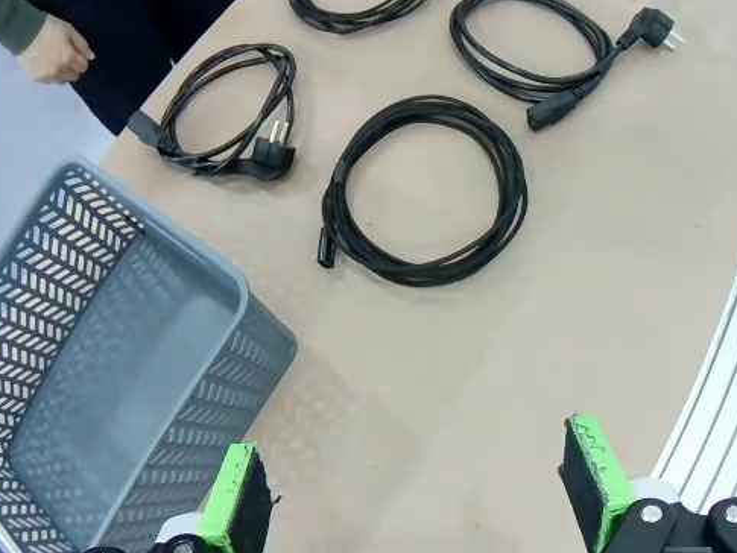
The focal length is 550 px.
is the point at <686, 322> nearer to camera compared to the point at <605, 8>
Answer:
yes
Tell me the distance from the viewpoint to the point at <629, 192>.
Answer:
422 mm
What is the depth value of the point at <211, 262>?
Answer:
334 mm
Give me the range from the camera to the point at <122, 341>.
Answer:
460 mm
